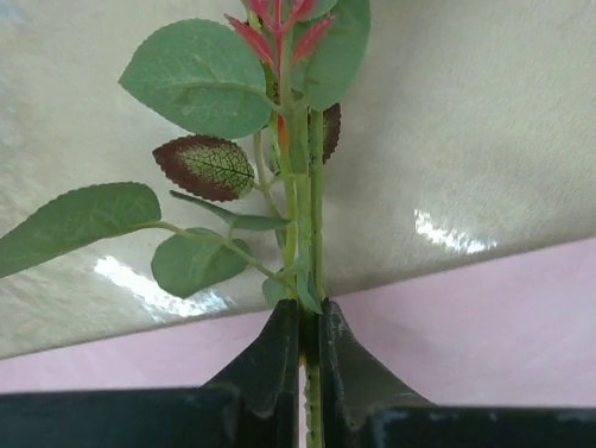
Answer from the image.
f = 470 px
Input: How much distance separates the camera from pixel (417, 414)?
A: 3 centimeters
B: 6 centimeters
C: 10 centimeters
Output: A
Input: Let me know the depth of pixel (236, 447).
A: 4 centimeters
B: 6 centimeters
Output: A
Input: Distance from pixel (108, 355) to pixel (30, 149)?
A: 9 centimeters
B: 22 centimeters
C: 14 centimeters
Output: A
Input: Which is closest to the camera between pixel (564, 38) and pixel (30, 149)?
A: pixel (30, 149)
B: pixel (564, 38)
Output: B
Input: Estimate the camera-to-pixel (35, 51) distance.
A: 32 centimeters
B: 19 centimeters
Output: B
